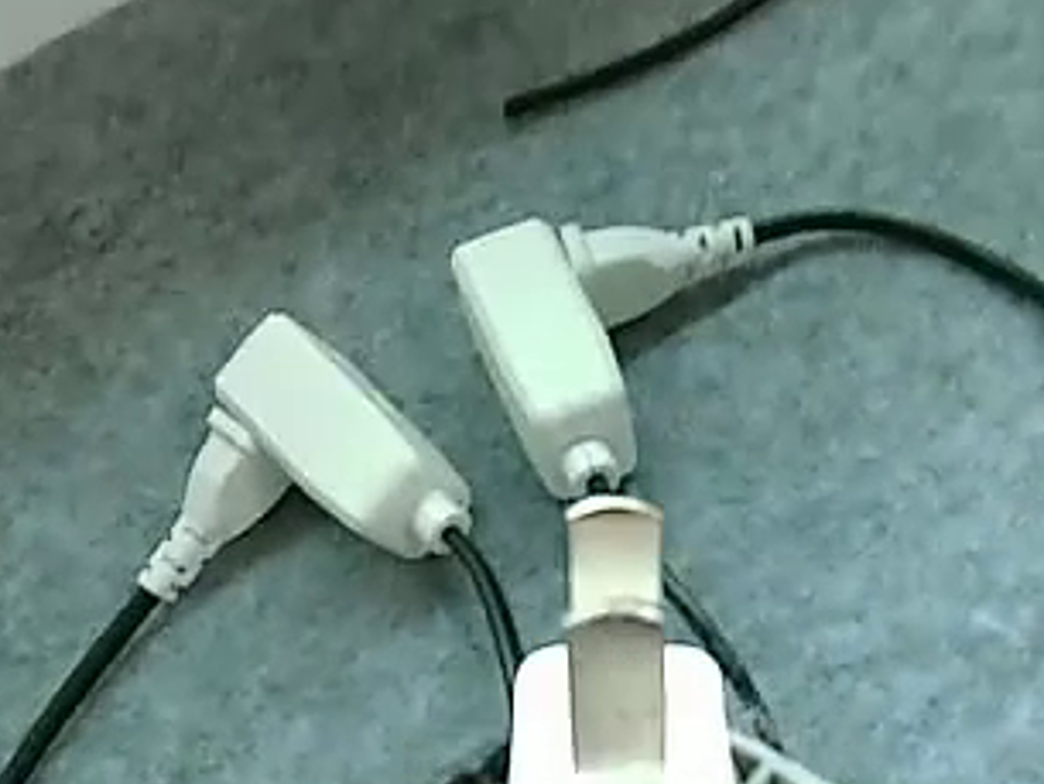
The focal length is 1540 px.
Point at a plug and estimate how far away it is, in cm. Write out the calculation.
Position in the image: (296, 398)
Opposite edges: (243, 346), (444, 547)
Apparent size = sqrt((444 - 243)^2 + (547 - 346)^2) = 284 px
True size ≈ 5.5 cm
Depth = focal length * true size / apparent size = 1540 * 5.5 / 284 = 29.8 cm
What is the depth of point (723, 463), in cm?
30.1
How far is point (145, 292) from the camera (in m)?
0.343
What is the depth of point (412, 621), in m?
0.299
